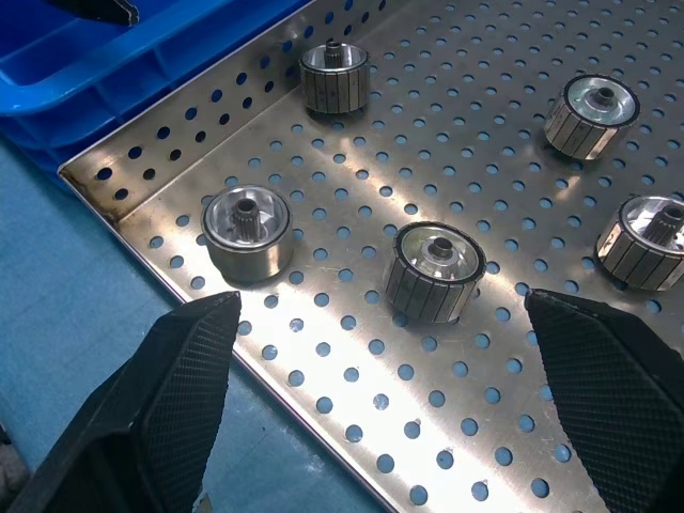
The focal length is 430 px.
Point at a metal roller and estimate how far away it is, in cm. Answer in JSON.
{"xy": [594, 109], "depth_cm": 21.0}
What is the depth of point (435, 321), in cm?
17.0
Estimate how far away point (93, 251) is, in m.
0.198
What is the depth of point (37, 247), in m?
0.200
